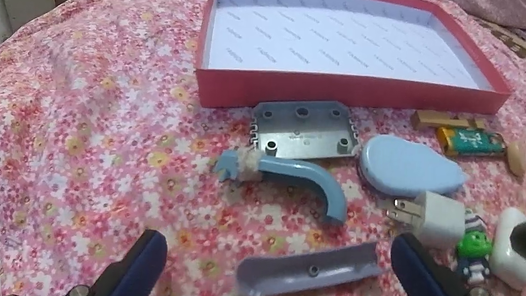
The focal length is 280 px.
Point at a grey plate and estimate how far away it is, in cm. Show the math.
Position in the image: (286, 129)
Opposite edges: (250, 131), (355, 129)
Apparent size = sqrt((355 - 250)**2 + (131 - 129)**2) = 105 px
Actual size ~ 6.8 cm
Distance from the camera = focal length * actual size / apparent size = 280 * 6.8 / 105 = 18.1 cm
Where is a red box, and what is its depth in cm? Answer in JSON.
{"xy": [223, 88], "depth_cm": 17.5}
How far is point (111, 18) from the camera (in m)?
0.264
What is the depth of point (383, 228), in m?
0.150
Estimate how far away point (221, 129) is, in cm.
17.9
